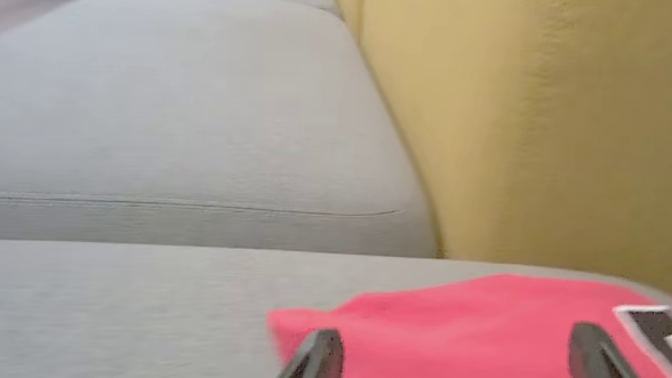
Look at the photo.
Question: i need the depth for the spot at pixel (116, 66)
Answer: It's 72.7 centimetres away.

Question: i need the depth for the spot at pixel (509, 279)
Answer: It's 23.0 centimetres away.

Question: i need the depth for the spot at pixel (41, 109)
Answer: It's 60.1 centimetres away.

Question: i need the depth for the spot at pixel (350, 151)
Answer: It's 61.6 centimetres away.

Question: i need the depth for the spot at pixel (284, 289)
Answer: It's 32.9 centimetres away.

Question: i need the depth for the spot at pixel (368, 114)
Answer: It's 74.3 centimetres away.

